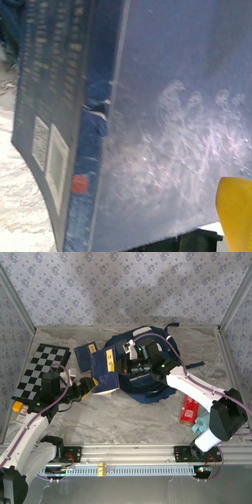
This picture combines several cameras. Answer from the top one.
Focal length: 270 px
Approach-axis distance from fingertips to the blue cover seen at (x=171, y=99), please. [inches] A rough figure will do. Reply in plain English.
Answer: Moving straight along its axis, the tool tip reaches the level of the blue cover seen at (x=171, y=99) after 1 inch.
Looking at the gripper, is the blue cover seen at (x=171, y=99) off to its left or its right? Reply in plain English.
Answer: To reach the blue cover seen at (x=171, y=99), the hand has to go right.
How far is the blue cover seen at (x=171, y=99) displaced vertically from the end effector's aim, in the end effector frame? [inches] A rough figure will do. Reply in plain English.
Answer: Viewed through the wrist-mounted camera, the blue cover seen at (x=171, y=99) is displaced vertically from the gripper's boresight by 1 inch up.
